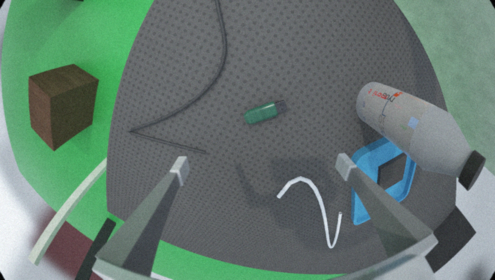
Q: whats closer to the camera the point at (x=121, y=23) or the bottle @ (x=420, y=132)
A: The bottle @ (x=420, y=132).
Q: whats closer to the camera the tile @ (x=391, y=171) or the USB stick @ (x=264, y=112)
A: The USB stick.
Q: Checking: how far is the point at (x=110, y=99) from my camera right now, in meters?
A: ~1.026 m.
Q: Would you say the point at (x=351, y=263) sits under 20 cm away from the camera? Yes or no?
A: No.
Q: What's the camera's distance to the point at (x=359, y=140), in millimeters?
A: ~221 mm.
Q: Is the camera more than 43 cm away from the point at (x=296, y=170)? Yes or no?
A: No.
